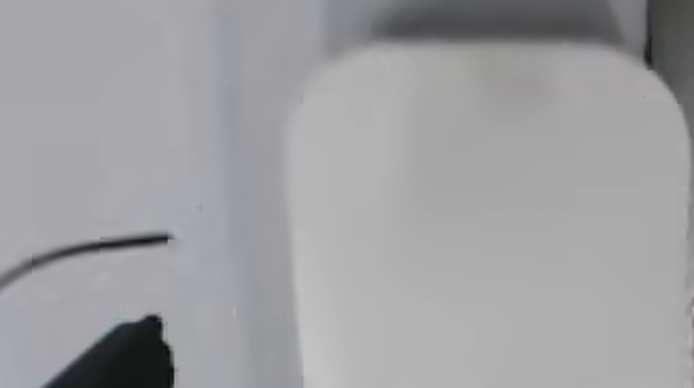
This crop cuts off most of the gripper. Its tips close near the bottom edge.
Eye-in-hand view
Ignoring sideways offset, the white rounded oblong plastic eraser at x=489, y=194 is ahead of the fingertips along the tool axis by 37 millimeters.
